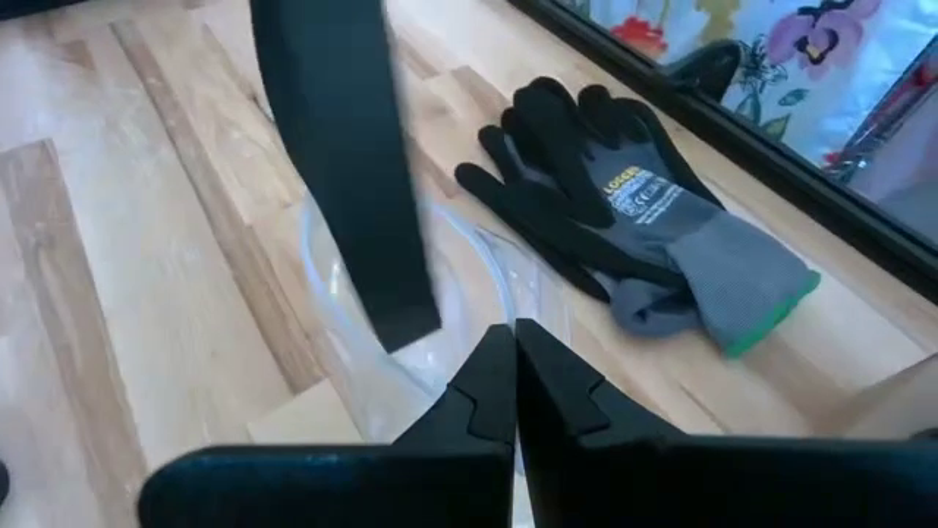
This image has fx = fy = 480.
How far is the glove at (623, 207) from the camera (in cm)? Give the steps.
Physical span ~ 21.3 cm
Endpoints: (512, 109), (765, 333)
Span in the image = sqrt((765 - 512)**2 + (333 - 109)**2) = 338 px
Depth = focal length * physical span / span in the image = 480 * 21.3 / 338 = 30.2 cm
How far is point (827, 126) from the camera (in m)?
0.971
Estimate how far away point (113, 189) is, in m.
0.316
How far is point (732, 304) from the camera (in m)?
0.253
